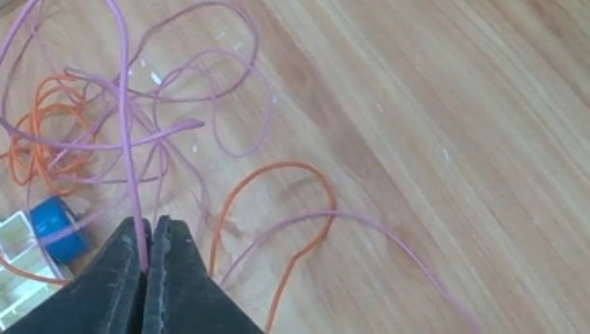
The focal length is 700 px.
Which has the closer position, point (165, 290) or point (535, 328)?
point (165, 290)

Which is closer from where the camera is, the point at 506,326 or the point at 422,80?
the point at 506,326

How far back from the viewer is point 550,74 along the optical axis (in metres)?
0.306

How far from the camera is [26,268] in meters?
0.268

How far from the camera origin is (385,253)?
0.946 ft

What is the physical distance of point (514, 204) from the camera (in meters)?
0.292

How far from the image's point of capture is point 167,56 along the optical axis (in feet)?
1.038

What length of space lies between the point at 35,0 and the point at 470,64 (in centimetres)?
20.3

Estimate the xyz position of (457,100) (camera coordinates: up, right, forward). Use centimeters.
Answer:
(2.8, 6.5, 30.5)

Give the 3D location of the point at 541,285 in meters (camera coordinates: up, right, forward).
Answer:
(-0.045, 0.091, 0.283)

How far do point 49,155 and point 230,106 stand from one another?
0.085 m

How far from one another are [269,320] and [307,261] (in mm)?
40

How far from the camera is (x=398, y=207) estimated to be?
293 millimetres

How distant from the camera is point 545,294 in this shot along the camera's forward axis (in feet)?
0.927

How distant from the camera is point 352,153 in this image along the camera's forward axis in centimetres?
30.0

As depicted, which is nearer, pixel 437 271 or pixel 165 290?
pixel 165 290

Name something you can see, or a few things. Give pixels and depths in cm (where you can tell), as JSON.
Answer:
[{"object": "thin pink cable", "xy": [61, 10]}, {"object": "toy car", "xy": [8, 263], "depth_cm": 26.9}, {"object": "orange cable", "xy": [282, 165]}]

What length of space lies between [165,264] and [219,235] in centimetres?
18.3
